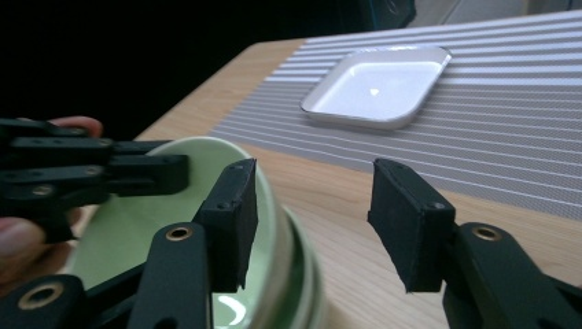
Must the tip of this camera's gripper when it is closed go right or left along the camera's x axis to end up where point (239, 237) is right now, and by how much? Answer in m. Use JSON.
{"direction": "left", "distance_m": 0.022}

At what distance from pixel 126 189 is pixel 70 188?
25mm

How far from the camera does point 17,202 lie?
5.11 inches

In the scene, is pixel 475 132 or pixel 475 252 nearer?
pixel 475 252

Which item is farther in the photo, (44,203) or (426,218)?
(44,203)

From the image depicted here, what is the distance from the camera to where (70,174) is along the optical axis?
0.15m

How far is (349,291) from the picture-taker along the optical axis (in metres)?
0.22

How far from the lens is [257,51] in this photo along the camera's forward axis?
656mm

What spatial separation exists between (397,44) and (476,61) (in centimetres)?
12.8

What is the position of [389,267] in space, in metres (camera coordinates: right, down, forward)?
(0.072, 0.075, 0.216)

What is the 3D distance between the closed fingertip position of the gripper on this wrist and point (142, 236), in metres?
0.11

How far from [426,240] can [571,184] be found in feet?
0.71

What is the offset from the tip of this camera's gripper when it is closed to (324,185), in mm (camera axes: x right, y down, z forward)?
(26, 12, 185)

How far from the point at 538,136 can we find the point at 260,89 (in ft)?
1.27

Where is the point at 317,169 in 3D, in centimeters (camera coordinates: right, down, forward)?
(3.0, 0.4, 31.9)

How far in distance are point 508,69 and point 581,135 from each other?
112 millimetres

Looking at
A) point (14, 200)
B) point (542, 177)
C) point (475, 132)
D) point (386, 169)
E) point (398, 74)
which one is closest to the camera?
point (386, 169)

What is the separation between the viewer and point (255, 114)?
0.46 metres

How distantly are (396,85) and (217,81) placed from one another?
387 millimetres

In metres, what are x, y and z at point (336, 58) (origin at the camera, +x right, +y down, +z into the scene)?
(0.077, -0.174, 0.483)

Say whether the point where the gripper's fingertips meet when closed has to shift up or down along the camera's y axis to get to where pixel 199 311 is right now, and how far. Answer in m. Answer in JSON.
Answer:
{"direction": "down", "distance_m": 0.017}

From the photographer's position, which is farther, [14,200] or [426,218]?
[14,200]

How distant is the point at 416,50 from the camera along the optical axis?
1.239 ft

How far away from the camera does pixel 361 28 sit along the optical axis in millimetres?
1570

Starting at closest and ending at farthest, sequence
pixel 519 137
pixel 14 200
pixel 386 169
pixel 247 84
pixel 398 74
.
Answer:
pixel 386 169, pixel 14 200, pixel 519 137, pixel 398 74, pixel 247 84

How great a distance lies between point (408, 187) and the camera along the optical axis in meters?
0.08

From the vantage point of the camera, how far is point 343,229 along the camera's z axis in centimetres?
25.4
